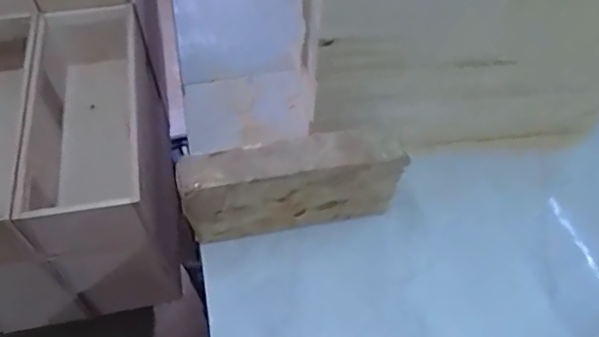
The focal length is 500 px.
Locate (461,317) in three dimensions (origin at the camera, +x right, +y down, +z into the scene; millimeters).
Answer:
(152, 141, 469)

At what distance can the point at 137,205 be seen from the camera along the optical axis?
522mm

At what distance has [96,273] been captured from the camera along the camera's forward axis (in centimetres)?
60.9

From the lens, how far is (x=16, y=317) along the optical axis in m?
0.666

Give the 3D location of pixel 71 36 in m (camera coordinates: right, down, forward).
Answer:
(-0.328, -0.189, 0.718)

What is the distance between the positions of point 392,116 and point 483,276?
19.0 centimetres

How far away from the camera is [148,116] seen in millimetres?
673

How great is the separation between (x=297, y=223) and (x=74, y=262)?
0.909 ft

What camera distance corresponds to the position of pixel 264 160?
0.454 m

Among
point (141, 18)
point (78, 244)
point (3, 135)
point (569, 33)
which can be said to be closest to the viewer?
point (569, 33)

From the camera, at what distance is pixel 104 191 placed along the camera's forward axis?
0.531 metres

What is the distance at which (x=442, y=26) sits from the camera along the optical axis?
18.25 inches

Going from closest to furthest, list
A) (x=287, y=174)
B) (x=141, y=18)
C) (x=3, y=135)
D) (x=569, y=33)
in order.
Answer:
(x=287, y=174) → (x=569, y=33) → (x=141, y=18) → (x=3, y=135)

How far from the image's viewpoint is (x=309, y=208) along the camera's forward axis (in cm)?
49.9

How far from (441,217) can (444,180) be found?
0.043 metres

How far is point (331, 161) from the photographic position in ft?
1.485

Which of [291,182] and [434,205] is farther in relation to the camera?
[434,205]

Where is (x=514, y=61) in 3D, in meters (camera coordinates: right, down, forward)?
(0.217, -0.108, 0.512)

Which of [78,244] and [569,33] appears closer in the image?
[569,33]

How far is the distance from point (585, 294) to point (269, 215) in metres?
0.316

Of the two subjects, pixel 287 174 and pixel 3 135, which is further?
pixel 3 135

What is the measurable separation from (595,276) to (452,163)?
17.5 centimetres

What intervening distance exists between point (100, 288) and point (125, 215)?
0.595ft
